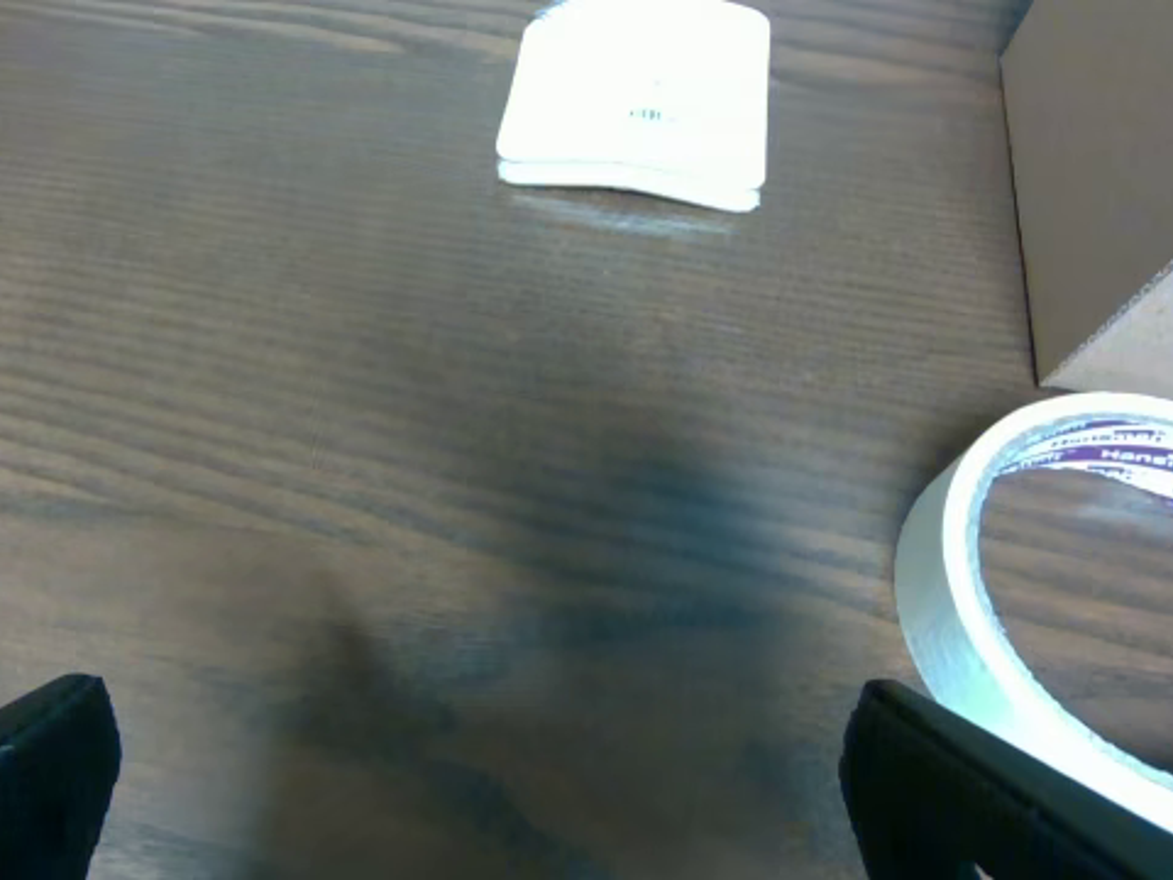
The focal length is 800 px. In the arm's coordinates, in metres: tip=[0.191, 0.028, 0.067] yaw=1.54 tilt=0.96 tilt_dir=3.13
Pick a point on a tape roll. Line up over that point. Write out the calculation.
Tape roll: at (1142, 441)
Where the gripper would land: (479, 788)
Gap right in the image ≈ 0.151 m
Gap up in the image ≈ 0.071 m
Image right, in the arm's axes = (cos(yaw), sin(yaw)) = (cos(1.54), sin(1.54)) = (0.031, 1.000)
Image up, in the arm's axes = (-sin(yaw), cos(yaw)) = (-1.000, 0.031)
Move = gap right × image right + gap up × image up = 0.151 × (0.031, 1.000) + 0.071 × (-1.000, 0.031) = (-0.066, 0.153) m
Target = tip + move = (0.191, 0.028) + (-0.066, 0.153) = (0.125, 0.181) m
Length of the move = √((-0.066)² + 0.153²) = 0.167 m
Lined up to begin with (within 0.02 m)? 0.167 ≥ 0.02, so no
